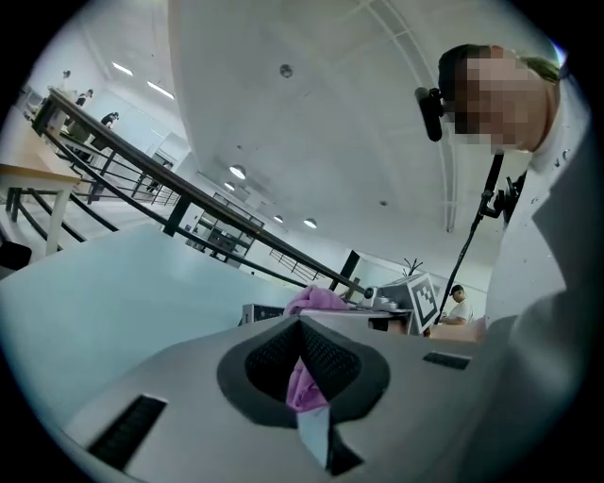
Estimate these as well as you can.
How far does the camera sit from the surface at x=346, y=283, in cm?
Approx. 143.8 cm

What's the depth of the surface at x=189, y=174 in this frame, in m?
Approx. 4.286 m

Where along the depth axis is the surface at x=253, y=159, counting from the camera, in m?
Approx. 3.977 m

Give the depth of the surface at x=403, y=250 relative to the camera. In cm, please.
Approx. 336.0 cm

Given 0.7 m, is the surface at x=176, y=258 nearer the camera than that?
Yes

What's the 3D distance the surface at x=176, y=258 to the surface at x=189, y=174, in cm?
Approx. 601.5 cm

